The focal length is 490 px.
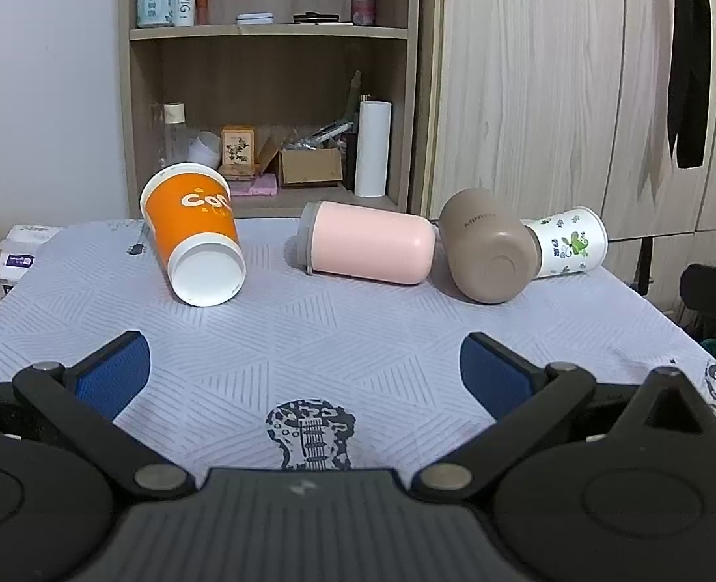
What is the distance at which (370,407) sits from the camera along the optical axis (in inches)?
11.23

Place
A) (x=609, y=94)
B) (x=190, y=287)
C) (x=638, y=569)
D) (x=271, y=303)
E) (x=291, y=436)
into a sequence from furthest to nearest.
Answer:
(x=609, y=94) → (x=271, y=303) → (x=190, y=287) → (x=291, y=436) → (x=638, y=569)

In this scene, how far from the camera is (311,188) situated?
0.907 metres

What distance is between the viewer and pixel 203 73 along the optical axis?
0.898 meters

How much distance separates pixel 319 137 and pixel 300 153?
0.100 meters

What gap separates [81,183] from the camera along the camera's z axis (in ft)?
3.333

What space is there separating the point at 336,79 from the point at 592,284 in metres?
0.737

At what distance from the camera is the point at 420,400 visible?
0.962 ft

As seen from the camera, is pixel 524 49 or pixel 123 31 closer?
pixel 123 31

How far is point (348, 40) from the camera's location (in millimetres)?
922

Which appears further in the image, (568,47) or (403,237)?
(568,47)

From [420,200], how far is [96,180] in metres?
0.771

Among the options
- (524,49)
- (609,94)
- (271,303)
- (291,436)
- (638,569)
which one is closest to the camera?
(638,569)

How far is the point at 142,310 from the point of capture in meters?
0.352

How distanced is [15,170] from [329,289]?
3.370 ft

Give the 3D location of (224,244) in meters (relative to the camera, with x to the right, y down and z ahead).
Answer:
(-0.098, -0.034, 0.348)

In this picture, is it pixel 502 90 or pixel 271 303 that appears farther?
pixel 502 90

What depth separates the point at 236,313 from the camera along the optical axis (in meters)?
0.364

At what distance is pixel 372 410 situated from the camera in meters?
0.283

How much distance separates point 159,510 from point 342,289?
1.179 feet

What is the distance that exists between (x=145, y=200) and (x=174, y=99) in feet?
2.022

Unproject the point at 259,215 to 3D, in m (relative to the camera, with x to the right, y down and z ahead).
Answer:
(-0.164, -0.125, 0.791)

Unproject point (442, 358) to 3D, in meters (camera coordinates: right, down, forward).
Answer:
(0.059, 0.047, 0.334)
